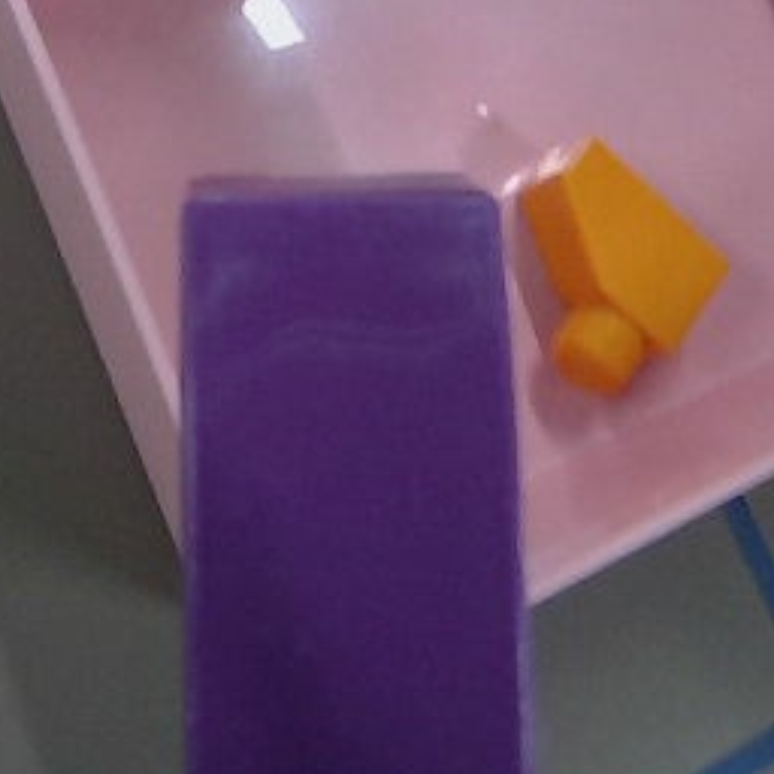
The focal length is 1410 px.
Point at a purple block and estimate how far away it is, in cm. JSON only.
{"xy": [355, 669], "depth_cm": 12.4}
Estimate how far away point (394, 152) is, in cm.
45.2
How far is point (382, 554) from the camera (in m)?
0.12
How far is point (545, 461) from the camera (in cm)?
43.6
